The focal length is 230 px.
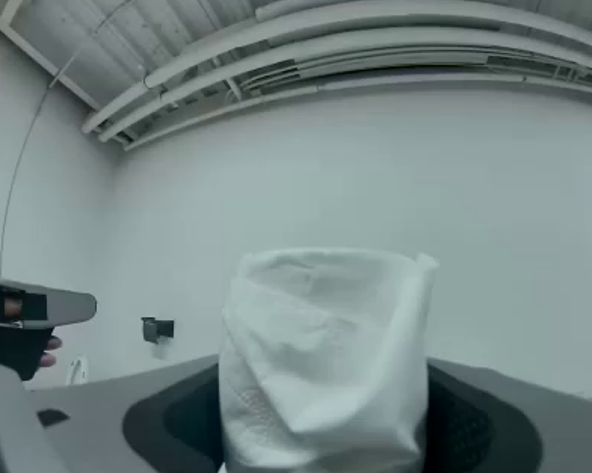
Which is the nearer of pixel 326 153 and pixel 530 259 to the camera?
pixel 530 259

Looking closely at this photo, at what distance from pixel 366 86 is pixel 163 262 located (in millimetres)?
1711

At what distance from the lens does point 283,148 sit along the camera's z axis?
4.338 feet

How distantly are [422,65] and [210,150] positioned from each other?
1565mm

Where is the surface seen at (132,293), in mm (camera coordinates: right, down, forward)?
(-1130, 382, 1387)

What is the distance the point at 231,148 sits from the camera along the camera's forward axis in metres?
1.47

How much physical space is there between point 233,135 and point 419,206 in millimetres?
1281

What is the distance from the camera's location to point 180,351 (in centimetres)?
113.0

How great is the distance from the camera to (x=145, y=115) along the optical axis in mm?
1526

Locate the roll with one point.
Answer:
[322,410]

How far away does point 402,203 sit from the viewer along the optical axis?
989 millimetres

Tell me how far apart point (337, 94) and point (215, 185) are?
98.1 cm

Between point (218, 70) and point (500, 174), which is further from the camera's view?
point (218, 70)

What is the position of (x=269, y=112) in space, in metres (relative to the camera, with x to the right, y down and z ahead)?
(-0.194, -0.852, 1.473)

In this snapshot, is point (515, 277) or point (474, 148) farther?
point (474, 148)

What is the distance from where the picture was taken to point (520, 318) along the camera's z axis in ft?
2.17

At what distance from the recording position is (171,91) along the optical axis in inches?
53.69

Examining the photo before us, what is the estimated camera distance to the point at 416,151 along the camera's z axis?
1046 mm
